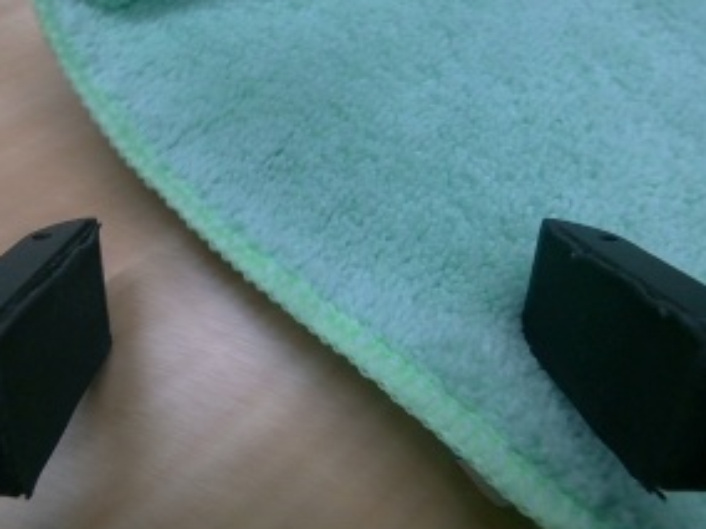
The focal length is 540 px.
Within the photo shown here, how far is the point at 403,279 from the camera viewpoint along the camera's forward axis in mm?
99

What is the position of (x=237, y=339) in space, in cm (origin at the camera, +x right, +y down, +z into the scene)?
(-2.2, 1.4, 10.1)

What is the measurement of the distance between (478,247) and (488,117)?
31mm

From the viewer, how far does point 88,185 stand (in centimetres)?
10.8

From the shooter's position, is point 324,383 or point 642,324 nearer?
point 642,324

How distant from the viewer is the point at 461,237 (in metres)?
0.10

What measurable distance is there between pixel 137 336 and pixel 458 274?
0.06 meters

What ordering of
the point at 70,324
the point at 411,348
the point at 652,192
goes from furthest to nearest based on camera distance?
the point at 652,192 > the point at 411,348 > the point at 70,324

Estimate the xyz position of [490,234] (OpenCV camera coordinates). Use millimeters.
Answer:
(25, -6, 105)

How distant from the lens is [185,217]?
0.315 ft

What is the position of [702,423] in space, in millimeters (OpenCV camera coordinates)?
(41, 19, 70)

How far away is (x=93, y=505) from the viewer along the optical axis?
8.7cm

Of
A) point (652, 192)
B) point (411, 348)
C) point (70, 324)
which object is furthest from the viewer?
point (652, 192)

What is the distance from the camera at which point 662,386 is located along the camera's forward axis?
0.07 m

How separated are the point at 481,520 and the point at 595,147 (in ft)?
0.25

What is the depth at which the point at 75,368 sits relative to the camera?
0.246 feet

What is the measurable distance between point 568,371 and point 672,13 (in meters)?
0.10

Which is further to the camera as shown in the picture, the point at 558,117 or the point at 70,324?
the point at 558,117

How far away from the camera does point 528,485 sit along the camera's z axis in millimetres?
85

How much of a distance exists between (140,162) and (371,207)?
0.04 metres

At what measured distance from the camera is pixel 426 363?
0.09 metres

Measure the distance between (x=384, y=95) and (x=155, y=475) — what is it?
0.09 m
